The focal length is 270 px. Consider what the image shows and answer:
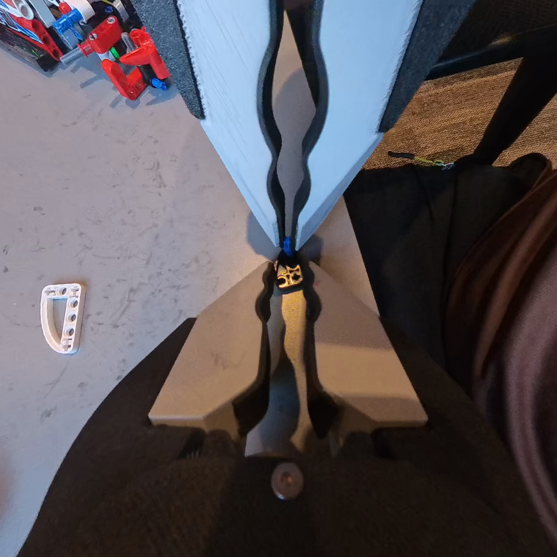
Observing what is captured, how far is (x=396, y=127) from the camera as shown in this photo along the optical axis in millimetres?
966

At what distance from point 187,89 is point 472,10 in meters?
0.226

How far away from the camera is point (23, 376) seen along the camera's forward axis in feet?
0.508

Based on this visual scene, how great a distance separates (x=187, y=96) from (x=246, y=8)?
0.094ft

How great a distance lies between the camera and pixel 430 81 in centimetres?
99.9

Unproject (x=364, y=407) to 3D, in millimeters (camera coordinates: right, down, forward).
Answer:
(21, 32, 64)

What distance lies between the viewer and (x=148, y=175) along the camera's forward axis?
0.602ft

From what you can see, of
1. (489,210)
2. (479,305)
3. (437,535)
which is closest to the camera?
(437,535)

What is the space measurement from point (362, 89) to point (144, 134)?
0.165 m

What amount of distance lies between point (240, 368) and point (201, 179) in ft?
0.459

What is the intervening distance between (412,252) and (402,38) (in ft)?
0.627

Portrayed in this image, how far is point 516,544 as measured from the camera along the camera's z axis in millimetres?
42

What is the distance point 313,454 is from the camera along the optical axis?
128 millimetres

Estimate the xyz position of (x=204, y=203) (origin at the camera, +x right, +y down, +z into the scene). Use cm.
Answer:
(-4.5, -4.6, 17.3)

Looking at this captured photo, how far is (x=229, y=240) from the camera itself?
0.164 meters

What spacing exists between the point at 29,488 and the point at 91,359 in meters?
0.066

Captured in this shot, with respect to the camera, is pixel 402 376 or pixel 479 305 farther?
pixel 479 305

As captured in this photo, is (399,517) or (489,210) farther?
(489,210)

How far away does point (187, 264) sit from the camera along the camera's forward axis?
16.3 centimetres

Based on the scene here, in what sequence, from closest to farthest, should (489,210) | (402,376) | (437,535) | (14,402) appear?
(437,535)
(402,376)
(14,402)
(489,210)

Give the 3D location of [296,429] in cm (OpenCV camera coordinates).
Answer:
(0.9, 7.5, 13.2)

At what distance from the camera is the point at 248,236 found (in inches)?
6.45
